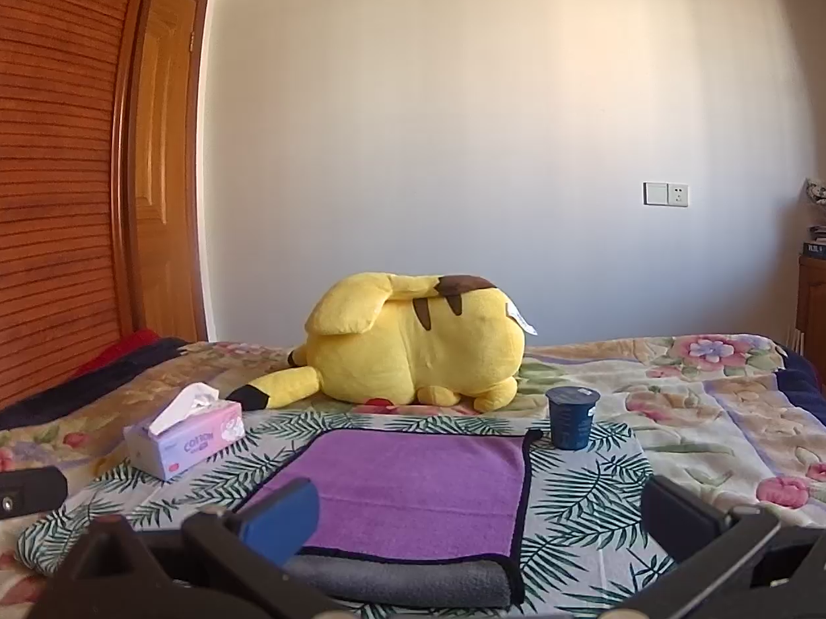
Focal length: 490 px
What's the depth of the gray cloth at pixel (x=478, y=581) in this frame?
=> ~12.8 in
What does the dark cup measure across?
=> ~2.1 in
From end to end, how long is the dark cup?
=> ~3.1 in
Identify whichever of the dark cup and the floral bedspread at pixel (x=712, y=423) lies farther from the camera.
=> the floral bedspread
